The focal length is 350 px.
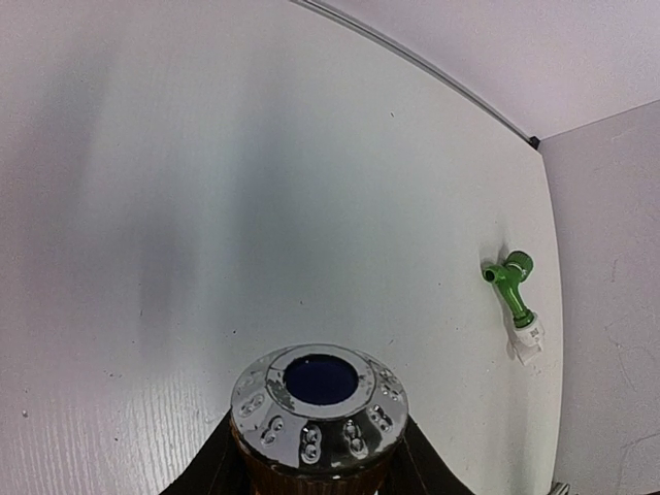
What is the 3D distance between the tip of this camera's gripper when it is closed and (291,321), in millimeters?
150

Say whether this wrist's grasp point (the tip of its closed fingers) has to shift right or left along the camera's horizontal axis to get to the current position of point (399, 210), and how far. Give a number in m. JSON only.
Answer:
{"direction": "right", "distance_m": 0.074}

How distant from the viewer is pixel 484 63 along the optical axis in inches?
17.61

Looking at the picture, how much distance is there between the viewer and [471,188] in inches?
16.35

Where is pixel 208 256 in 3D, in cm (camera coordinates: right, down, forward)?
(-7.2, 1.0, 21.8)

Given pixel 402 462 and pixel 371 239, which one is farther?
pixel 371 239

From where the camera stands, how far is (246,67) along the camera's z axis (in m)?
0.26

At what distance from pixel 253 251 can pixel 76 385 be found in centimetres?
14.4

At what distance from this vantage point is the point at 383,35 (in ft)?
1.29

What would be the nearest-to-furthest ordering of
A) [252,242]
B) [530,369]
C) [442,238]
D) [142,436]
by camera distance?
1. [142,436]
2. [252,242]
3. [442,238]
4. [530,369]

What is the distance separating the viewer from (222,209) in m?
0.23

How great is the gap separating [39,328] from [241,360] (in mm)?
129

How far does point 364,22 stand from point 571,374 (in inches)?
28.03

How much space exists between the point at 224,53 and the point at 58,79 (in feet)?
0.43

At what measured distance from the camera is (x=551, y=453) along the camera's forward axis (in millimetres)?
483

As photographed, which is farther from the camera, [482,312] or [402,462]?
[482,312]

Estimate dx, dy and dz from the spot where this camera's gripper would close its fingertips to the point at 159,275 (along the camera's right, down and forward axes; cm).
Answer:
(-9.9, -3.1, 10.4)

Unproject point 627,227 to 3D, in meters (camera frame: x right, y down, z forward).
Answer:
(0.576, -0.026, 0.485)

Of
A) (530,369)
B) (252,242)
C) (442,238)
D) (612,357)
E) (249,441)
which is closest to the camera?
(249,441)

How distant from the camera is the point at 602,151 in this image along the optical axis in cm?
53.2

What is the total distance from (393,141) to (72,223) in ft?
0.96

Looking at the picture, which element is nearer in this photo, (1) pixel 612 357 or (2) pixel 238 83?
(2) pixel 238 83

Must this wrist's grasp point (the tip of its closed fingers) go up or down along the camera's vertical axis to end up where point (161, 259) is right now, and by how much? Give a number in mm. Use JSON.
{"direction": "up", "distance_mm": 41}

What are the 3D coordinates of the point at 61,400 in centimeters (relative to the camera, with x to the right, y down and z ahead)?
(-14.8, 9.1, 14.8)

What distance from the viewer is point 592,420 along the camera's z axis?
0.48m

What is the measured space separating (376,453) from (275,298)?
184 millimetres

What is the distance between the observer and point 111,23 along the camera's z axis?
19.6 centimetres
